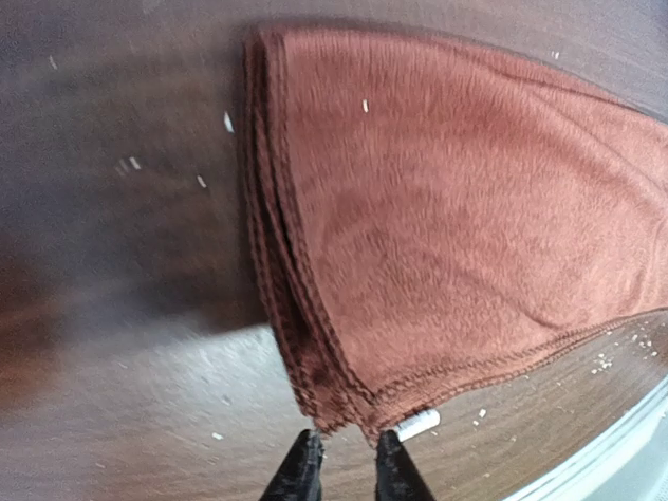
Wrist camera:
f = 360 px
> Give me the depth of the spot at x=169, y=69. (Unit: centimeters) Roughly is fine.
10 cm
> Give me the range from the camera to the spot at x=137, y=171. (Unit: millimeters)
106 mm
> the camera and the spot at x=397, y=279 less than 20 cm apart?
Yes
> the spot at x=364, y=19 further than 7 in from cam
No
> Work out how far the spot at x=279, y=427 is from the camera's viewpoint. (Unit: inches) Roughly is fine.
6 in
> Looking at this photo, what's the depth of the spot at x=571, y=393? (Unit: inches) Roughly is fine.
8 in
